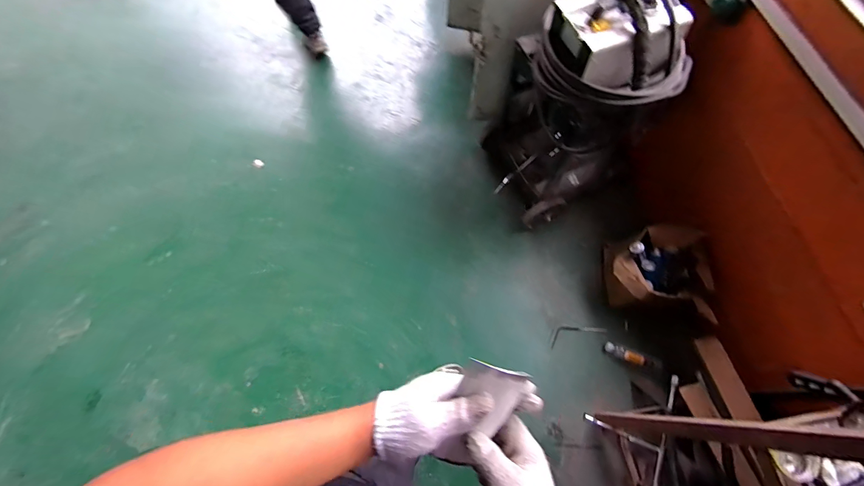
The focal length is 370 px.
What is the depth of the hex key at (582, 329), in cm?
151.3
